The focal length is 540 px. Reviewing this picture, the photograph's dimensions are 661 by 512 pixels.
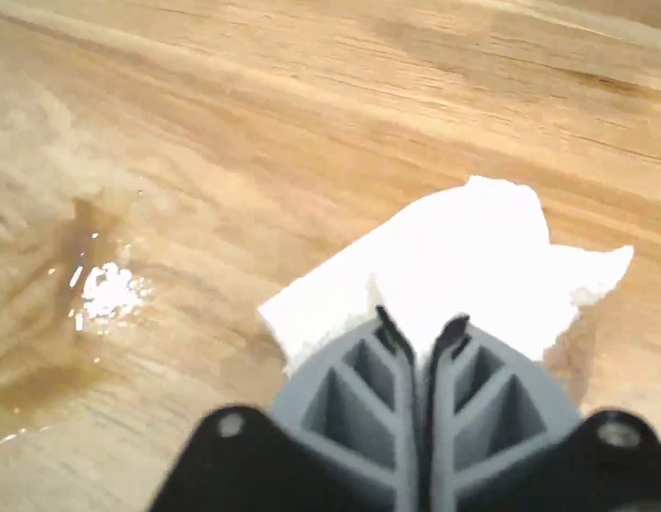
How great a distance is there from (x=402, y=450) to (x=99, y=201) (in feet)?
0.445

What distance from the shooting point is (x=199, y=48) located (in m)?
0.225

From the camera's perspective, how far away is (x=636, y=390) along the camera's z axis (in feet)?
0.406

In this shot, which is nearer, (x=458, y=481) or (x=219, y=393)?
(x=458, y=481)

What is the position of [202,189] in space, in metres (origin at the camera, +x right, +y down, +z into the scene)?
(-0.042, -0.021, 0.176)

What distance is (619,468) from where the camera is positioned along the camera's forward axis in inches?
2.65

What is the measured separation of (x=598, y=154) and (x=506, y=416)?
0.119m

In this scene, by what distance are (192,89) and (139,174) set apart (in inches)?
1.82

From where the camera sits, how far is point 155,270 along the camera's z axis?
0.523ft

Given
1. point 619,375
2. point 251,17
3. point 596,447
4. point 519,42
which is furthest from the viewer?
point 251,17

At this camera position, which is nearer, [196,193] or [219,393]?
[219,393]

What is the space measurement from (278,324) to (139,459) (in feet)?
0.146

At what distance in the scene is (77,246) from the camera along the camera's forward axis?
0.547 feet

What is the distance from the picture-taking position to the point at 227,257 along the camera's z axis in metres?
0.160

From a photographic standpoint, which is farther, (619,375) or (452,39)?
(452,39)

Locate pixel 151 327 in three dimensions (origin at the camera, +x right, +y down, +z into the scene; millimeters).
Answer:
(-48, 19, 149)

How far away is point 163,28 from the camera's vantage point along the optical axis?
23.8cm

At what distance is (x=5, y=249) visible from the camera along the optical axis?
0.553 ft

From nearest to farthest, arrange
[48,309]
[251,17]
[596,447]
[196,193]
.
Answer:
[596,447] < [48,309] < [196,193] < [251,17]

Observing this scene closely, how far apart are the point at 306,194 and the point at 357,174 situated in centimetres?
1.8

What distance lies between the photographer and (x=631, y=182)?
0.162 m

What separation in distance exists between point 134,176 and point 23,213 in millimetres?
37

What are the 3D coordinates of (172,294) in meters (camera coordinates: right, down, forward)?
(-0.044, 0.011, 0.154)
